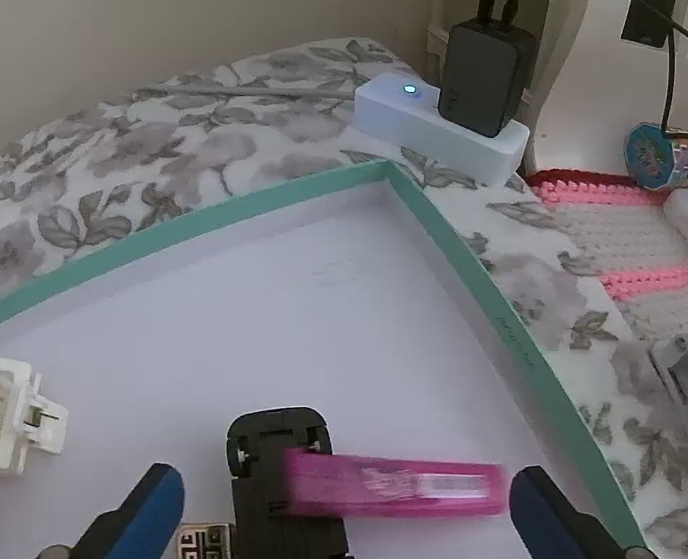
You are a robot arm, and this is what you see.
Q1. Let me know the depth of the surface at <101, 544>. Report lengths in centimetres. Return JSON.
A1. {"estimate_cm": 6.2}

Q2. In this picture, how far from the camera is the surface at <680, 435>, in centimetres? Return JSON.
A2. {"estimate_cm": 14.8}

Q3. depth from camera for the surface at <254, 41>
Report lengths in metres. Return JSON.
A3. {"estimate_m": 0.403}

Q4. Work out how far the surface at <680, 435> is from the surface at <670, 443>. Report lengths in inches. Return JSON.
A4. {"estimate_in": 0.4}

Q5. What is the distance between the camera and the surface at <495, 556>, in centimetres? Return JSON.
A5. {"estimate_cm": 12.2}

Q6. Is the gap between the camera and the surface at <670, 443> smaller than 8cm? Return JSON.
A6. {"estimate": false}

